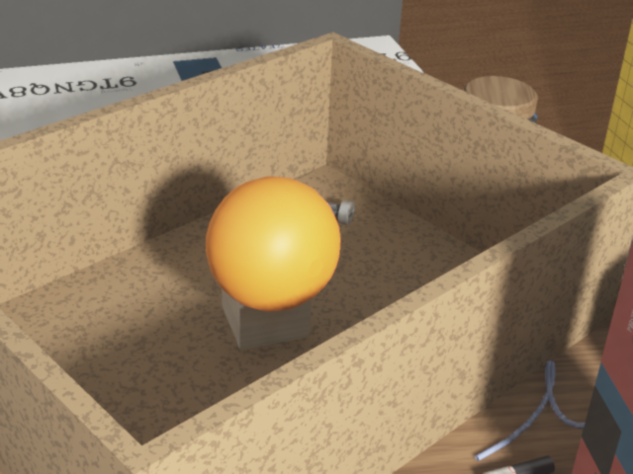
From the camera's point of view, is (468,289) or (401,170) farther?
(401,170)

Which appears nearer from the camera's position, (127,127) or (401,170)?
(127,127)

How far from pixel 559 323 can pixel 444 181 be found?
0.551 ft

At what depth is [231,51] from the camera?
42.88 inches

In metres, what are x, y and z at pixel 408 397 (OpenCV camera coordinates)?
(0.052, 0.090, 0.564)

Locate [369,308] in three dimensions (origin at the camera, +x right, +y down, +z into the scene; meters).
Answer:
(0.038, 0.051, 0.716)

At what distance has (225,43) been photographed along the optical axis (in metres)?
1.09

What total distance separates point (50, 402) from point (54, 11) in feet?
2.10

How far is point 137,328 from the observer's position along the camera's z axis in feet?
2.26

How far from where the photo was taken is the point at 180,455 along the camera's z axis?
17.36 inches

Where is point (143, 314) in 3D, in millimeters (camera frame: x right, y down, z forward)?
(-121, 54, 701)

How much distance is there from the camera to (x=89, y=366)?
65.3 centimetres

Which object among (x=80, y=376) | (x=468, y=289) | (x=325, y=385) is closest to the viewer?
(x=325, y=385)

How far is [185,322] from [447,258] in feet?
0.69

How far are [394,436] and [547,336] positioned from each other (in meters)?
0.15

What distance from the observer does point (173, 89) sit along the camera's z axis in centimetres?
73.3

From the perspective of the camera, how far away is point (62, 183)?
0.70 meters

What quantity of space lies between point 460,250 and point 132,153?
0.26 m

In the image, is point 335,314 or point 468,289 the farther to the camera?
point 335,314

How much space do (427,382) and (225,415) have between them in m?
0.16

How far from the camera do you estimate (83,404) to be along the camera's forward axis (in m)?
0.46

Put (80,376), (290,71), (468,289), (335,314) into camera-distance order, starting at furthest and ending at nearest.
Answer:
(290,71) → (335,314) → (80,376) → (468,289)

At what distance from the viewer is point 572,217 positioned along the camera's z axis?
1.994 ft
